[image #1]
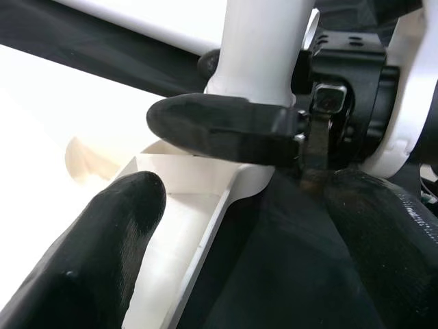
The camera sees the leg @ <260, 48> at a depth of 123 mm.
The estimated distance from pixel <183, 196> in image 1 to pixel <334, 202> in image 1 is 113 mm.
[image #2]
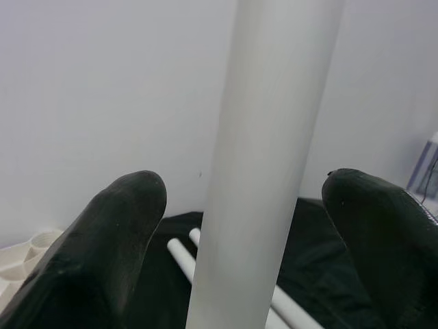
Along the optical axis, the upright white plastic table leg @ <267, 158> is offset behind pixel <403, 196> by 21 mm.
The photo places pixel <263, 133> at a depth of 92 mm.
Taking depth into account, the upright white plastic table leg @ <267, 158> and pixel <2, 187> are 460 mm apart.
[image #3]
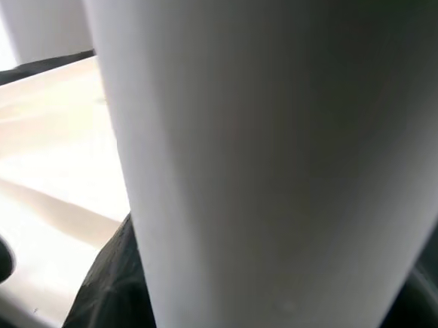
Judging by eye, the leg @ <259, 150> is 54 mm from the camera.
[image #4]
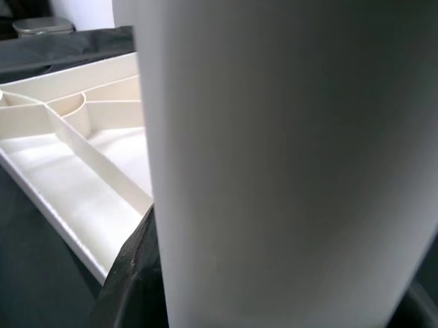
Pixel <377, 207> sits 52 mm from the camera.
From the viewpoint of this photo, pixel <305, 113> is 45 mm away.
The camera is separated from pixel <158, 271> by 63 mm.
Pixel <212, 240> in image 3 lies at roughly 63 mm from the camera.
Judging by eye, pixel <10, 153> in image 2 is 399 mm from the camera.
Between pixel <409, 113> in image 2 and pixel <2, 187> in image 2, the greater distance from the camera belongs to pixel <409, 113> in image 2.
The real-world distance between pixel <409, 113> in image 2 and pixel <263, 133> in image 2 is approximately 964 mm.
